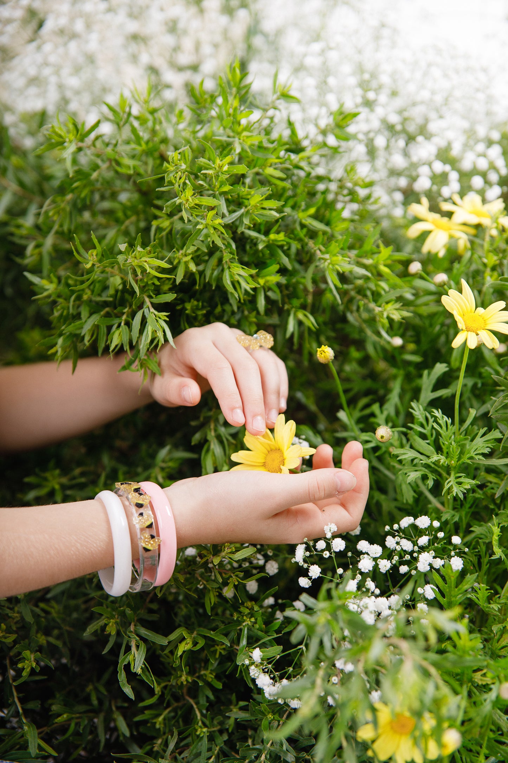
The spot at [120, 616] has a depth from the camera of 38.0 centimeters.
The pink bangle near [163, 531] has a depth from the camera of 33.5 centimeters.
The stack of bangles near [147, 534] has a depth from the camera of 33.5 centimeters.
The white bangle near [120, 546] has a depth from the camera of 33.0 centimeters.
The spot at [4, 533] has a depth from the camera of 31.5 centimeters.
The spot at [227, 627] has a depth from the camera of 36.6 centimeters.
